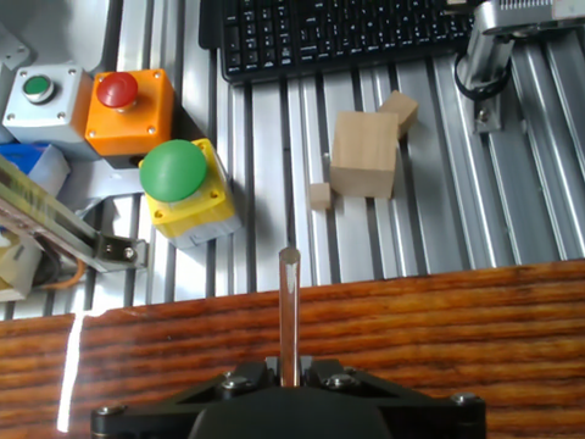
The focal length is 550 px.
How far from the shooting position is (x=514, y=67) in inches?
22.43

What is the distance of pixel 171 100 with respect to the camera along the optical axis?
56.1cm

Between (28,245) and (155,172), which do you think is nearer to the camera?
(155,172)

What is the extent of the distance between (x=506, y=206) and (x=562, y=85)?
14.9cm

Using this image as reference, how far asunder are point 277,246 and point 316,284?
0.176ft

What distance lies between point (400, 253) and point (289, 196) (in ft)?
0.40

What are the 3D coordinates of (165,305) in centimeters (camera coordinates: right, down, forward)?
(-11.9, 8.0, 51.5)

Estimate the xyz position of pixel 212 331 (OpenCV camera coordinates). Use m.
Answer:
(-0.072, 0.101, 0.499)

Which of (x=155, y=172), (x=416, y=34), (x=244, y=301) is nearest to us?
(x=155, y=172)

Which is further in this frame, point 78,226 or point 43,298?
point 43,298

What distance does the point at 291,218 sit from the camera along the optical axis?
53.8cm

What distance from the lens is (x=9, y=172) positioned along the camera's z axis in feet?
1.28

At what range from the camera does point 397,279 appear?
0.49 metres

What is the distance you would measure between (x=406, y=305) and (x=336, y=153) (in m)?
0.15

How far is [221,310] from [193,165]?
0.14 metres

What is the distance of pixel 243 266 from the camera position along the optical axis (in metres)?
0.52

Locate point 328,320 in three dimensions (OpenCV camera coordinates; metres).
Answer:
(0.032, 0.089, 0.488)

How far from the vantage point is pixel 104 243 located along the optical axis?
1.687 feet

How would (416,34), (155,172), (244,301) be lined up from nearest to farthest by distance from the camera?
(155,172), (244,301), (416,34)

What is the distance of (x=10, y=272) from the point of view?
48.8 cm

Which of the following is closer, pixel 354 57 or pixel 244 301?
pixel 244 301

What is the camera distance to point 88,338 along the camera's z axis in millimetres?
512

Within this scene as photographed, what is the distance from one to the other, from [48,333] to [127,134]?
0.655ft
